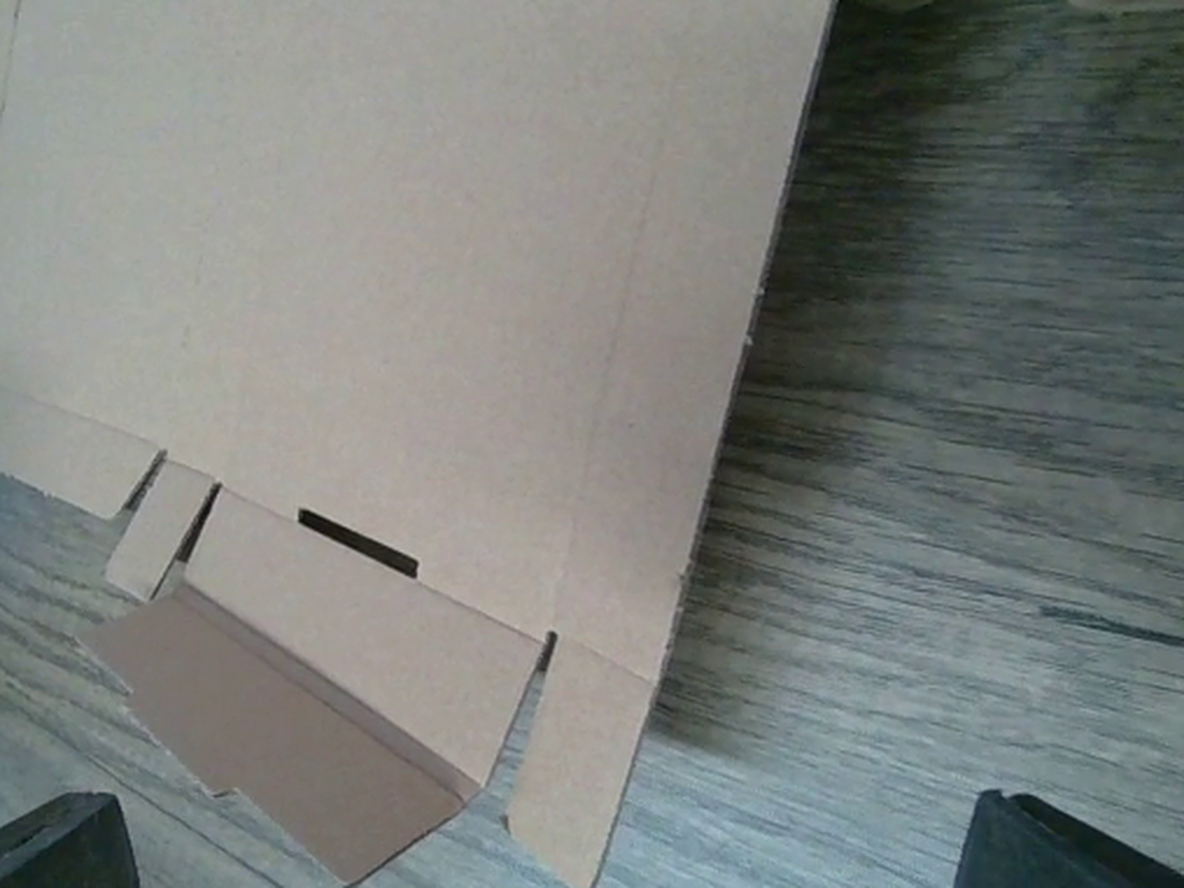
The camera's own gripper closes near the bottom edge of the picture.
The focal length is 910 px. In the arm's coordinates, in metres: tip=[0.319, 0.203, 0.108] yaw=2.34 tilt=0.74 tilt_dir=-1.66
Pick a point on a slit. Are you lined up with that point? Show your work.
Slit: at (327, 527)
Going straight down, the gripper lands at: (798, 741)
Gap right in the picture ≈ -0.111 m
Gap up in the picture ≈ 0.046 m
Picture right, in the arm's axes = (cos(yaw), sin(yaw)) = (cos(2.34), sin(2.34)) = (-0.696, 0.718)
Picture up, in the arm's axes = (-sin(yaw), cos(yaw)) = (-0.718, -0.696)
Move = gap right * picture right + gap up * picture up = -0.111 * (-0.696, 0.718) + 0.046 * (-0.718, -0.696) = (0.044, -0.112) m
Target = tip + move = (0.319, 0.203) + (0.044, -0.112) = (0.363, 0.091) m
Length of the move = sqrt(0.044^2 + (-0.112)^2) = 0.120 m
Lined up (within 0.02 m)? 0.120 >= 0.02, so no
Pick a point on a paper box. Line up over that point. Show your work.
Paper box: at (378, 259)
Going straight down, the gripper lands at: (798, 741)
Gap right in the picture ≈ -0.096 m
Gap up in the picture ≈ 0.112 m
Picture right, in the arm's axes = (cos(yaw), sin(yaw)) = (cos(2.34), sin(2.34)) = (-0.696, 0.718)
Picture up, in the arm's axes = (-sin(yaw), cos(yaw)) = (-0.718, -0.696)
Move = gap right * picture right + gap up * picture up = -0.096 * (-0.696, 0.718) + 0.112 * (-0.718, -0.696) = (-0.014, -0.147) m
Target = tip + move = (0.319, 0.203) + (-0.014, -0.147) = (0.305, 0.056) m
Length of the move = sqrt((-0.014)^2 + (-0.147)^2) = 0.148 m
Lined up before the move (within 0.02 m)? 0.148 >= 0.02, so no
